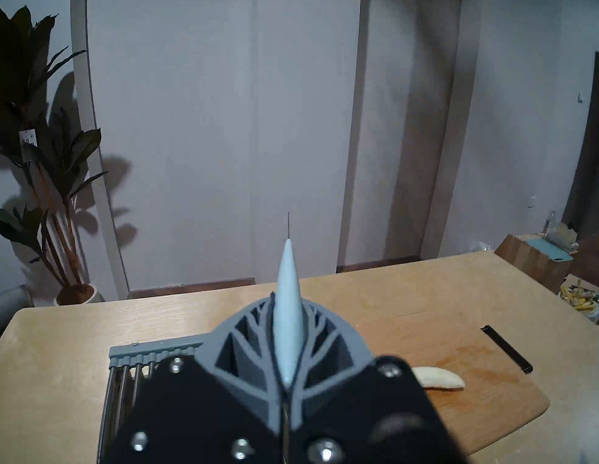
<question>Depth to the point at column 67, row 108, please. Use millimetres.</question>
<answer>Its depth is about 1108 mm.</answer>
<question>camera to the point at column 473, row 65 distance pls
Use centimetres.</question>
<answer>Its depth is about 160.2 cm.</answer>
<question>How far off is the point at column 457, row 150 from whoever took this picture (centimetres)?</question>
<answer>Close to 183.5 cm.</answer>
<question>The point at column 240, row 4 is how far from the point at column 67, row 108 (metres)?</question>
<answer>~0.933 m</answer>
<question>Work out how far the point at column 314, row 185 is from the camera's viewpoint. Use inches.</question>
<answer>I'd estimate 64.3 in.</answer>
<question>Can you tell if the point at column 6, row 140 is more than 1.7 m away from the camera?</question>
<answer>No.</answer>
